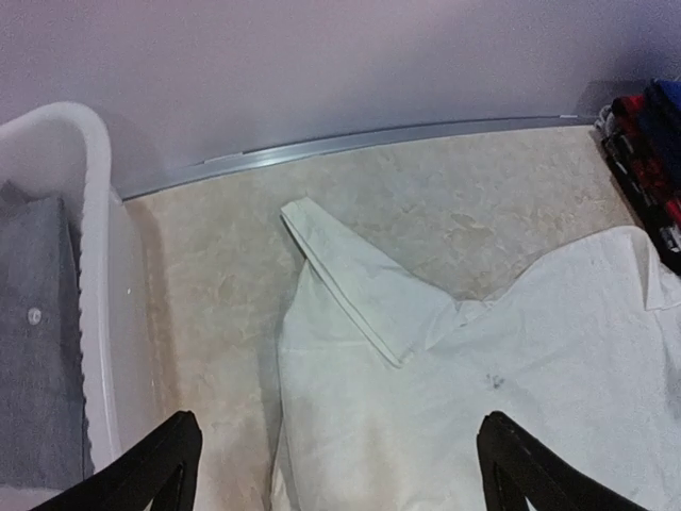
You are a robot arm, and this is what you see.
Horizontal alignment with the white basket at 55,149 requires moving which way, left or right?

Left.

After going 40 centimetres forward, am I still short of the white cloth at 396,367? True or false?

False.

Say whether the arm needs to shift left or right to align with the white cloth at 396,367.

Right.

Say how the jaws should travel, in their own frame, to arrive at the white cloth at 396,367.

Right by 5.1 centimetres; down by 13.7 centimetres; forward by 17.3 centimetres.

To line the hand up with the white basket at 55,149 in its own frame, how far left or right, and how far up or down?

Left by 23.6 centimetres; up by 6.6 centimetres.

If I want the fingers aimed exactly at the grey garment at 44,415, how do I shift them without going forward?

Left by 20.7 centimetres; down by 9.4 centimetres.

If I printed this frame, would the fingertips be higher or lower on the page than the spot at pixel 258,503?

Higher.

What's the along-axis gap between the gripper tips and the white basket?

18.2 centimetres.

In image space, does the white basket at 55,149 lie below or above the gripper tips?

Above.

